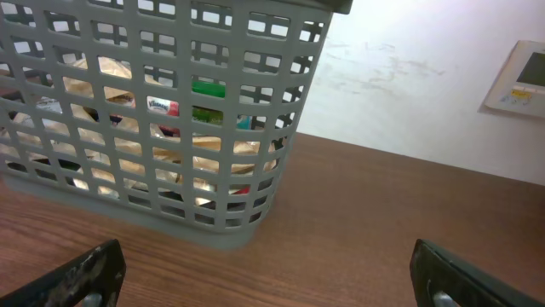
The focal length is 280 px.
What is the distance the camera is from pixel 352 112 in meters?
0.591

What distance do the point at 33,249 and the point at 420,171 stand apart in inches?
24.15

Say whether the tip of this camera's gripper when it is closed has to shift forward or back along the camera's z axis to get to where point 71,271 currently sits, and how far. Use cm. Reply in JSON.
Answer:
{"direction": "back", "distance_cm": 2.5}

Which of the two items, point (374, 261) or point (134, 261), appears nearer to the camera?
point (134, 261)

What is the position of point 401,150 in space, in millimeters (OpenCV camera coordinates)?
(292, -5, 612)

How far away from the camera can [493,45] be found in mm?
493

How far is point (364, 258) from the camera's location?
1.088 feet

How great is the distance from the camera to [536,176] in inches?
23.20

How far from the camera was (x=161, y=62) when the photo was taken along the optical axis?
0.187m

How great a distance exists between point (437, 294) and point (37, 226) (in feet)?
1.217

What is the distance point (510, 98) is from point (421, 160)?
0.633 feet

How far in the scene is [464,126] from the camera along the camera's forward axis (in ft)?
1.858

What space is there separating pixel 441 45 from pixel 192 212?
1.724 ft

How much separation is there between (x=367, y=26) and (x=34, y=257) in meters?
0.586

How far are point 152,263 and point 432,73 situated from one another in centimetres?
56.7

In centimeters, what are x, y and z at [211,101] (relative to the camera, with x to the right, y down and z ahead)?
(-4.1, -3.6, 19.6)

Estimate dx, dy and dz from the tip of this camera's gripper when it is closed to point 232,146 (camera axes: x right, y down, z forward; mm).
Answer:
(-29, -40, 121)

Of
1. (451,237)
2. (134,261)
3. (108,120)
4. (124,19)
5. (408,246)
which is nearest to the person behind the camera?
(124,19)

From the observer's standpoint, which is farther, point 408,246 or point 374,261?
point 408,246

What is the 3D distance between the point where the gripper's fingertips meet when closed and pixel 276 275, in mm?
219

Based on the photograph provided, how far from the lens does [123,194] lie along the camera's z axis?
0.924ft

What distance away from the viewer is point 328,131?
2.035 feet

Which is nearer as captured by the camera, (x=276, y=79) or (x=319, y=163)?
(x=276, y=79)

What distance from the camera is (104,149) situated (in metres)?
0.247

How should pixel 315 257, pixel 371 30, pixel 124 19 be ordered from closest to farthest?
pixel 124 19, pixel 315 257, pixel 371 30

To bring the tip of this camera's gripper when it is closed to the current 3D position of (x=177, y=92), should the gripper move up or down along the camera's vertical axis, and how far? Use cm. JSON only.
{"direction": "up", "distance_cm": 7.8}

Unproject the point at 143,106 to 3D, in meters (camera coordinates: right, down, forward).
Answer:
(-0.096, -0.035, 0.210)
